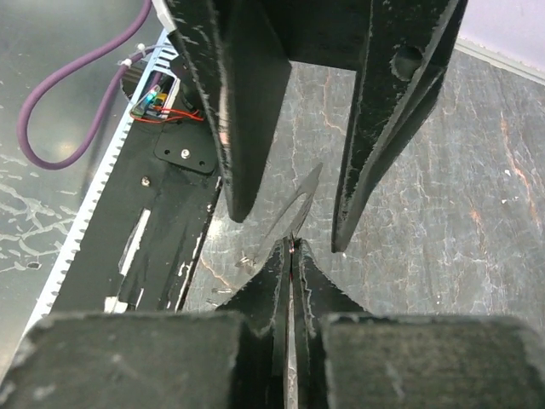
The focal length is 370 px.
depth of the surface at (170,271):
39.4 cm
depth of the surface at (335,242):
14.3 cm
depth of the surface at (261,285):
9.4 cm
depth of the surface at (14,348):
35.1 cm
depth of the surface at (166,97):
44.2 cm
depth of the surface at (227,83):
12.3 cm
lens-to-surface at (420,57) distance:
9.2 cm
